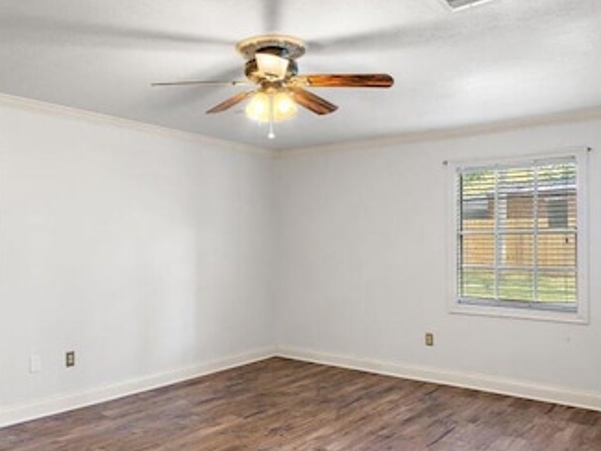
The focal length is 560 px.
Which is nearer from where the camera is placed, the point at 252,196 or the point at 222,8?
the point at 222,8

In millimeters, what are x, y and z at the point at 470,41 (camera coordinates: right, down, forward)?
(898, -984, 3174)

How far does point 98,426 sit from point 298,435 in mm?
1469

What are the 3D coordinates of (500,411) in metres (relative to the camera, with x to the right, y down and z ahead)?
(1.57, 1.49, 4.63)

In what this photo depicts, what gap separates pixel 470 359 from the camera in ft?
17.6

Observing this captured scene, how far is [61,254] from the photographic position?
14.4 ft

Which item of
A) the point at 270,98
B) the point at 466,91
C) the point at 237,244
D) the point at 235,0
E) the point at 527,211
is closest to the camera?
the point at 235,0

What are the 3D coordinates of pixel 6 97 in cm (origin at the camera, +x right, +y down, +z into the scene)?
(-218, -95, 400)

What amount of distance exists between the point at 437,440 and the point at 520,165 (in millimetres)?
2635

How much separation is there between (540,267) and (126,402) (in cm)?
377

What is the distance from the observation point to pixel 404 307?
576 centimetres

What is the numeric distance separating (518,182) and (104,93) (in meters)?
3.65

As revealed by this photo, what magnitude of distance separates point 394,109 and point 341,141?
4.57 feet

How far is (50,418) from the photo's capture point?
4103 millimetres

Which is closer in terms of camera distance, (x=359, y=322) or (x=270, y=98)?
(x=270, y=98)

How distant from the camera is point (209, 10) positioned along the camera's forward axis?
2634 millimetres

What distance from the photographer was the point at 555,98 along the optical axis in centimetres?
448

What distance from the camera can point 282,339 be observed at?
6.63 m

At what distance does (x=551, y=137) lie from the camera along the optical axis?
16.6 feet

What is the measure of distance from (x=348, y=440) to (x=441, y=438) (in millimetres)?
643

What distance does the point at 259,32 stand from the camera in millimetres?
2916

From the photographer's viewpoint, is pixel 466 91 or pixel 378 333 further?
pixel 378 333

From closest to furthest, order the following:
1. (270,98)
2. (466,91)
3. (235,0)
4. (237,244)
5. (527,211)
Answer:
(235,0) → (270,98) → (466,91) → (527,211) → (237,244)
